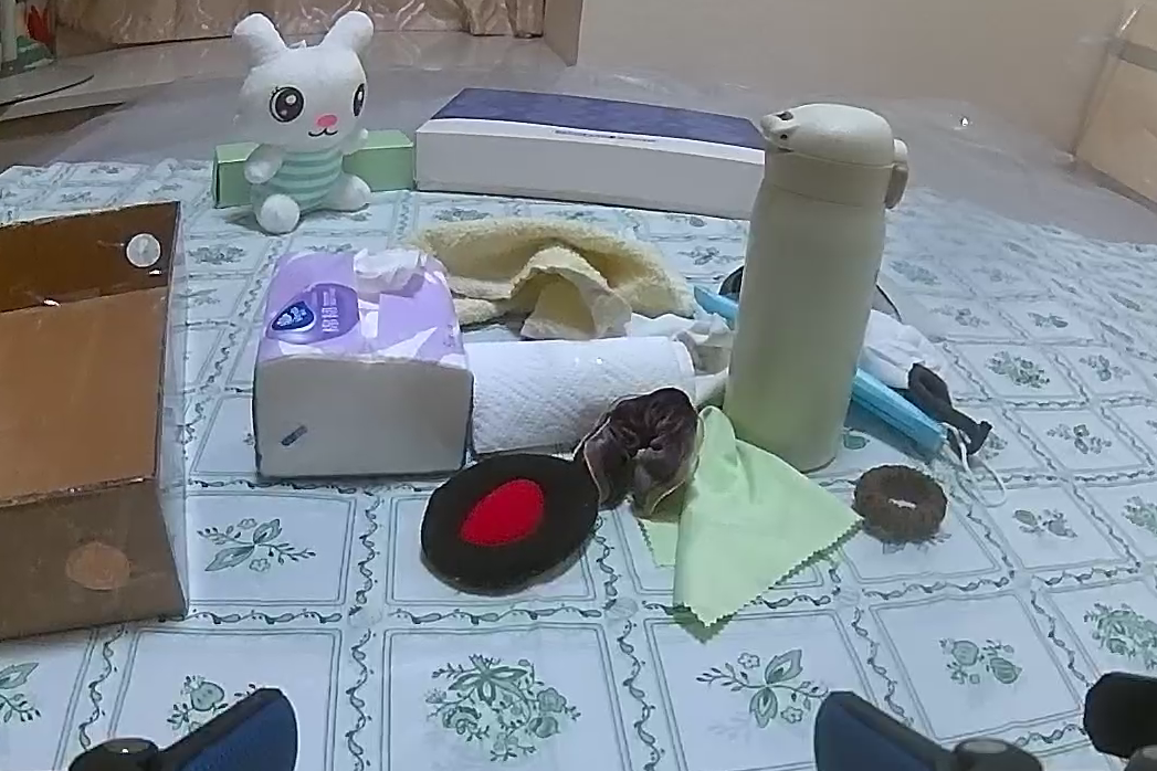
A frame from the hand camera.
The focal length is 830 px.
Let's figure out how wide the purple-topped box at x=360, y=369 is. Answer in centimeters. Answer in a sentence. The purple-topped box at x=360, y=369 measures 9.1 centimeters across.
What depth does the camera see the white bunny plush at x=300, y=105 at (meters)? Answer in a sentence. Seen from the camera, the white bunny plush at x=300, y=105 lies at a depth of 0.573 meters.
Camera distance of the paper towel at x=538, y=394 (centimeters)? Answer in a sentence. In this image, the depth of the paper towel at x=538, y=394 is roughly 39.5 centimeters.
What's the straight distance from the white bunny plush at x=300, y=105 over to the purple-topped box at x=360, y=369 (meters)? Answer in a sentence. The estimated distance from the purple-topped box at x=360, y=369 to the white bunny plush at x=300, y=105 is 0.363 meters.
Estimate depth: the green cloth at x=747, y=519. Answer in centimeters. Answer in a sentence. The z-distance from the camera to the green cloth at x=747, y=519 is 36.7 centimeters.
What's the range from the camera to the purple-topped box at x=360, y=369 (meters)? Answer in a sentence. From where the picture was taken, the purple-topped box at x=360, y=369 is about 0.342 meters away.
